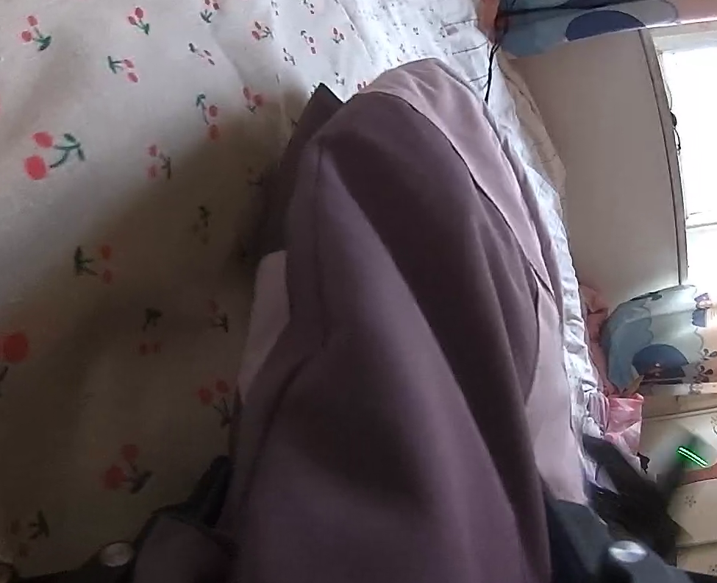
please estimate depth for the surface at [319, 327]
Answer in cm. It's about 8.9 cm away.
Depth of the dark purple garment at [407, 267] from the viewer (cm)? 10.2 cm or so.
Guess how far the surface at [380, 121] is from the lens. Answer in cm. Its depth is about 11.7 cm.
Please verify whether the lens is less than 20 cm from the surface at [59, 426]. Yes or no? yes
